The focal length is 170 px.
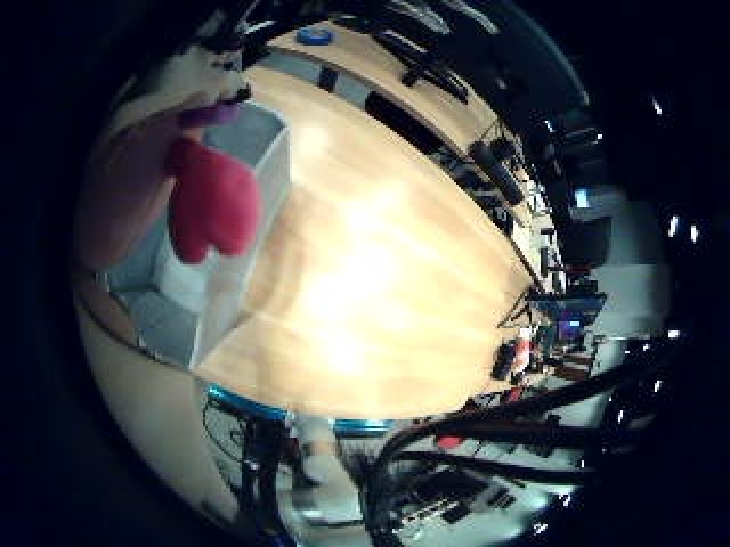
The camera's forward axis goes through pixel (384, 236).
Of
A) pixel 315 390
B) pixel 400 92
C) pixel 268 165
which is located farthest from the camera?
pixel 400 92

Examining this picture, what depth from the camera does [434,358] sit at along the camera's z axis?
431 mm

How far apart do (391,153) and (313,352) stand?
0.50 meters

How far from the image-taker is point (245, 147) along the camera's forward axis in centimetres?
21.0

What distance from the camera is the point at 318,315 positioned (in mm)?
314

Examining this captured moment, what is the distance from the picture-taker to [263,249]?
278mm

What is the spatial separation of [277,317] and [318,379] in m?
0.17

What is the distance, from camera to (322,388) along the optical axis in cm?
29.9

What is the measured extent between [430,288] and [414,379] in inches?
10.54

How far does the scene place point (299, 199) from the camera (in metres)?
0.31

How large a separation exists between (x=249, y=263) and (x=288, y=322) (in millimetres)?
134

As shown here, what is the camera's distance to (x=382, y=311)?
0.37m

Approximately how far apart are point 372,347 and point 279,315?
0.21 meters

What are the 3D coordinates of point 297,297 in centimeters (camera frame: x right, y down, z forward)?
(-16.2, 9.6, 30.0)

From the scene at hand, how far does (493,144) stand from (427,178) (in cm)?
28.3

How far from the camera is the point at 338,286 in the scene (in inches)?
13.23

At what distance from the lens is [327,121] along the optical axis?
0.34 m

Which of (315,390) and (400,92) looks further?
(400,92)

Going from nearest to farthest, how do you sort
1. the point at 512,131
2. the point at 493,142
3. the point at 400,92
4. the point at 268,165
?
the point at 268,165
the point at 400,92
the point at 493,142
the point at 512,131

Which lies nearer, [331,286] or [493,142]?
[331,286]

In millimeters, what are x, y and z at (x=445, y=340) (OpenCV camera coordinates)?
(191, 278, 452)

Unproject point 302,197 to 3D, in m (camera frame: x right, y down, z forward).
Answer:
(-0.160, -0.101, 0.314)

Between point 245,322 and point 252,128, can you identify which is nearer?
point 252,128
